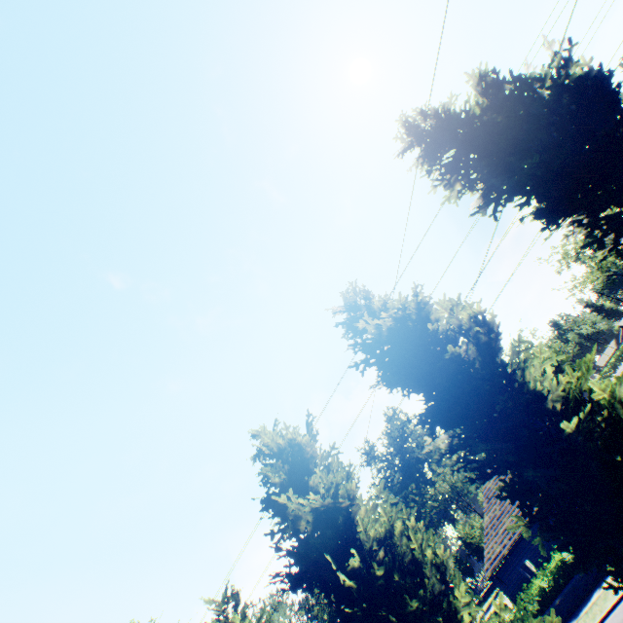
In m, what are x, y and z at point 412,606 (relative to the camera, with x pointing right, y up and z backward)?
(2.11, -6.19, -6.53)

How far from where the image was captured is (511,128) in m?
7.15

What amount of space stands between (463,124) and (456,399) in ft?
21.4

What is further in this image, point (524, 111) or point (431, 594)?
point (431, 594)

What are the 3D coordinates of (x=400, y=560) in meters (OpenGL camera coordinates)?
(2.19, -6.12, -7.67)

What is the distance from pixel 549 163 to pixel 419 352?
15.9ft

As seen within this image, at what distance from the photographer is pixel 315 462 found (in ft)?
32.0

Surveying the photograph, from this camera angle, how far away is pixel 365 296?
9.58 meters

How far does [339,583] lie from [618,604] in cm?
1564

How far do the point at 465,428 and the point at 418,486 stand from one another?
271 ft

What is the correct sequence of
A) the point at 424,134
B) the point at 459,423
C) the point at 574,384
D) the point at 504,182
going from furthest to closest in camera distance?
the point at 424,134 > the point at 504,182 > the point at 459,423 > the point at 574,384

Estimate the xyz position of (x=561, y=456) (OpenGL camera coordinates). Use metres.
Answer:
(4.62, -2.67, -5.76)

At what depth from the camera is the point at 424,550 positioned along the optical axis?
7.20 metres

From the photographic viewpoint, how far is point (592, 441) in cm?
510

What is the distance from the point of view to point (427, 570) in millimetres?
7145

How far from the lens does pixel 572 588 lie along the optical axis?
1745cm

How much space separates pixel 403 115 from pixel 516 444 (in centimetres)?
883

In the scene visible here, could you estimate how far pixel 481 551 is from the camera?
146ft

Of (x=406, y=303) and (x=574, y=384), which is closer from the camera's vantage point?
(x=574, y=384)

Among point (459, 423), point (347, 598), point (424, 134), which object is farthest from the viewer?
point (424, 134)

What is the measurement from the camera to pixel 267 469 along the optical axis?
9109mm

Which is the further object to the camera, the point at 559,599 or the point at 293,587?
the point at 559,599

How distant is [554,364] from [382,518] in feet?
17.0
